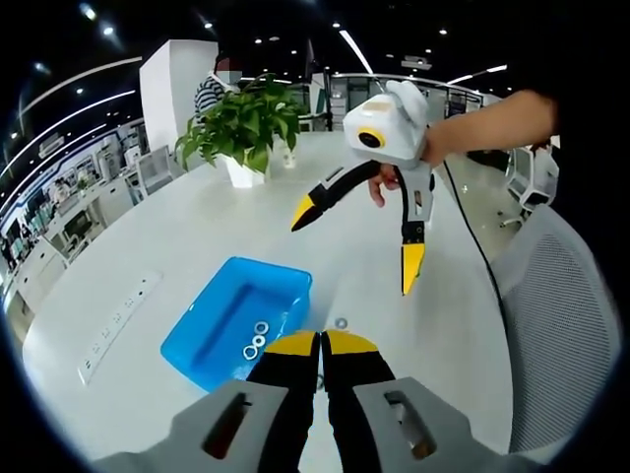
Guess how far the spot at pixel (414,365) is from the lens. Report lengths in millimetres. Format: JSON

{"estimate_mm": 181}

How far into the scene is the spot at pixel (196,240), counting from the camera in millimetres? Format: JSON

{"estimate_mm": 398}

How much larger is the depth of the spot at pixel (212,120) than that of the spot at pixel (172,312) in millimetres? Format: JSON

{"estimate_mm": 191}

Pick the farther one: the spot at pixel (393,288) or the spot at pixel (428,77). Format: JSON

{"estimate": "spot at pixel (428,77)"}

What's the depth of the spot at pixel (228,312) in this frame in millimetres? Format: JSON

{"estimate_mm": 249}

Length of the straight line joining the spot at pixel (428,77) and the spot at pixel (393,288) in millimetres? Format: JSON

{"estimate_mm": 6334}

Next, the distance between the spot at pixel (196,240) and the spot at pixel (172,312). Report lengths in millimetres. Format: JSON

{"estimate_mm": 192}

